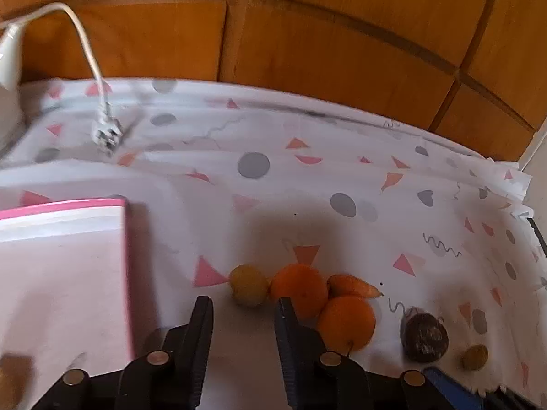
If the image centre were the origin and the x-axis pointed right, would the pink tray @ (27, 286)'s x value be negative or positive?
[A] negative
[B] positive
A
If the goal is to get the pink tray @ (27, 286) nearer the photo's vertical midline, should I tap its right or left side?
[A] right
[B] left
B
